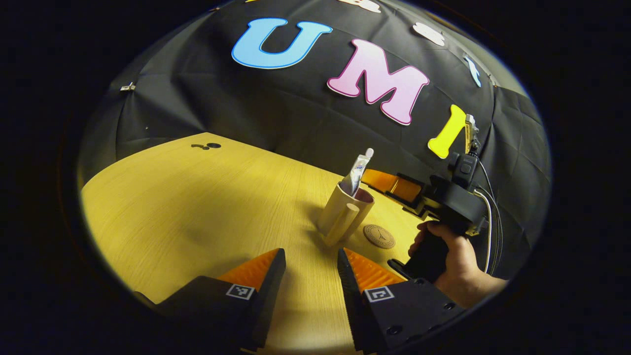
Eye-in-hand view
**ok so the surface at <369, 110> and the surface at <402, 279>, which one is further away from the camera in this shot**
surface at <369, 110>

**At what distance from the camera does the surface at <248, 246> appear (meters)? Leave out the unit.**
0.185

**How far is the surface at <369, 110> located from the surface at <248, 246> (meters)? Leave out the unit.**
0.572

